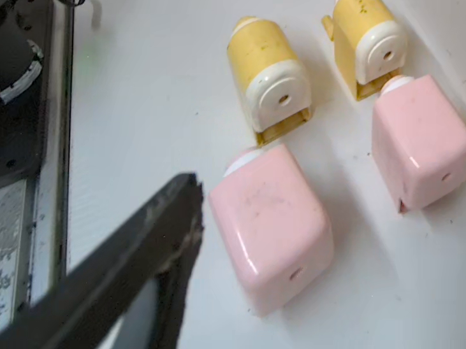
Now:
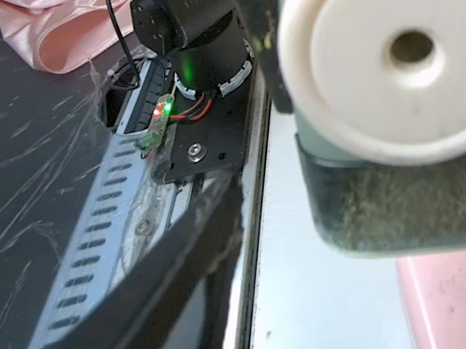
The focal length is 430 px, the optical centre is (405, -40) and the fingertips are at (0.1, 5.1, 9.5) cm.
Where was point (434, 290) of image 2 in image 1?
[242, 205]
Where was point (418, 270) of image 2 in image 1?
[228, 195]
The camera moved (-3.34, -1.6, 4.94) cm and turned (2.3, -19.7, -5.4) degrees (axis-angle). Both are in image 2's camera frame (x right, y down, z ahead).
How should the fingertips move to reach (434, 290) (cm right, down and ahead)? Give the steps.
In image 1: (242, 205)
Lens distortion: small
Without the rotation = (242, 205) rotated by (-2.3, 19.7, 5.4) degrees = (374, 200)
Disparity in y = 200 - 290 = -90 px
Pixels from centre = 200 - (-40) = 240 px
Depth = (focal length * move down - pixels from centre * move ahead) / disparity = (430 * (-1.6) - 240 * 4.94) / (-90) = (-688 - 1185.6) / (-90) = -1873.6 / (-90) = 20.8 cm
Right of the camera ~ 1.4 cm
Down from the camera ~ 14.9 cm
From the fingertips = (right, down, depth) - fingertips = (1.4, 14.9, 20.8) - (0.1, 5.1, 9.5) = (1.3, 9.8, 11.3) cm
If I closed now, would that point be between the fingertips? no
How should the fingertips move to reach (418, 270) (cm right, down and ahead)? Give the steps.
In image 1: (228, 195)
Lens distortion: small
Without the rotation = (228, 195) rotated by (-2.3, 19.7, 5.4) degrees = (363, 187)
Disparity in y = 187 - 270 = -83 px
Pixels from centre = 187 - (-40) = 227 px
Depth = (focal length * move down - pixels from centre * move ahead) / disparity = (430 * (-1.6) - 227 * 4.94) / (-83) = (-688 - 1121.38) / (-83) = -1809.38 / (-83) = 21.8 cm
Right of the camera ~ 0.6 cm
Down from the camera ~ 14.7 cm
From the fingertips = (right, down, depth) - fingertips = (0.6, 14.7, 21.8) - (0.1, 5.1, 9.5) = (0.5, 9.6, 12.3) cm
If I closed now, would that point be between the fingertips? no
